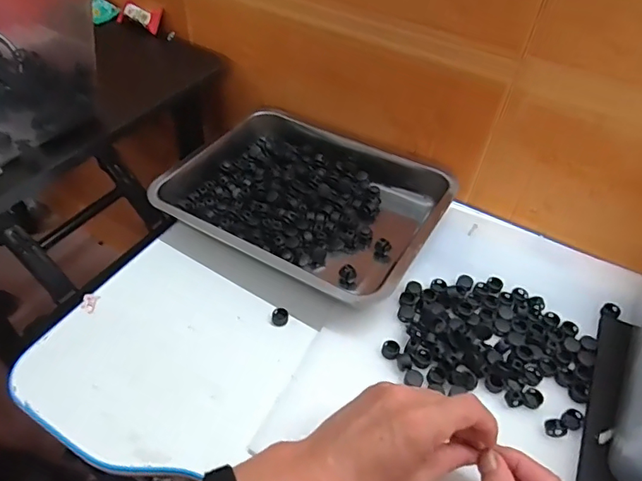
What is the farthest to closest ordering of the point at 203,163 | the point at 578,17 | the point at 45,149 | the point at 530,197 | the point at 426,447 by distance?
1. the point at 203,163
2. the point at 530,197
3. the point at 45,149
4. the point at 578,17
5. the point at 426,447

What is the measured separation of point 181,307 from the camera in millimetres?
523

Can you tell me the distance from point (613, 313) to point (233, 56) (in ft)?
1.91

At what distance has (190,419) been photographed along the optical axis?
17.49 inches

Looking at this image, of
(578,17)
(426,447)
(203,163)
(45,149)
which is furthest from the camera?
(203,163)

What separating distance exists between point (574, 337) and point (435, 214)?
18.6 centimetres

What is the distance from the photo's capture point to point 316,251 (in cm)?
56.0

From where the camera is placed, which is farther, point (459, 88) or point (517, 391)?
point (459, 88)

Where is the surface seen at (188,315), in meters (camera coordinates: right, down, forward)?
(-0.140, 0.080, 0.517)

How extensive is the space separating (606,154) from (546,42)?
0.468 ft

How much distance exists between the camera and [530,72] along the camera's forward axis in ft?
1.69

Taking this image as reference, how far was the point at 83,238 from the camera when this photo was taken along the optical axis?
55.40 inches

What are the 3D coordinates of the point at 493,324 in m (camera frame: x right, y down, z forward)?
(0.176, 0.085, 0.507)

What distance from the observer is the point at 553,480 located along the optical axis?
347 millimetres

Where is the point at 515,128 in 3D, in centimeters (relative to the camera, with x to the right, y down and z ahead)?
(21.8, -12.6, 56.1)

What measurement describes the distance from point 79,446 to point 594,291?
1.750 ft

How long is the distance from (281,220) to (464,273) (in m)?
0.22

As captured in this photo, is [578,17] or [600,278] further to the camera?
[600,278]

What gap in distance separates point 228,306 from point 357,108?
1.087 feet

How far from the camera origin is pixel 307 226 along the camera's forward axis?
0.58 meters

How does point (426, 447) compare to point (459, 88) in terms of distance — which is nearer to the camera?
point (426, 447)

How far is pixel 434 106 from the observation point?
605mm

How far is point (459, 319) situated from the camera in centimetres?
49.6
